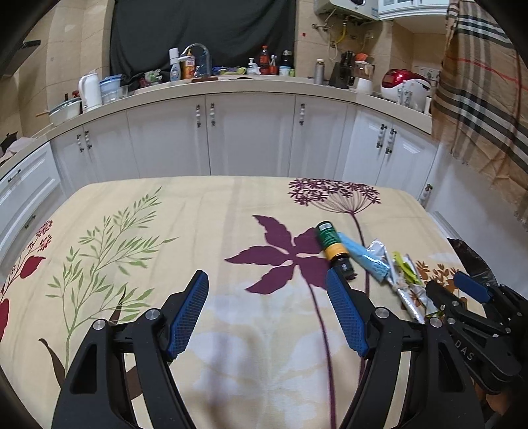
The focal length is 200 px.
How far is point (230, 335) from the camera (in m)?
0.147
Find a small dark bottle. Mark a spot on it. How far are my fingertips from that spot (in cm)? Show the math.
Where the fingertips would meet: pixel (266, 274), depth ≈ 13.1 cm
Small dark bottle: pixel (336, 253), depth ≈ 19.6 cm
Forward = object depth - fingertip depth = 19.6 - 13.1 = 6.5 cm
Right of the fingertips ≈ 7.1 cm
Down from the fingertips ≈ -0.2 cm
Straight-line distance = √(forward² + right² + down²) = √(6.5² + 7.1² + (-0.2)²) = 9.6 cm
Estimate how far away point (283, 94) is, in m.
0.840
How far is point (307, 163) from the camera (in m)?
1.115
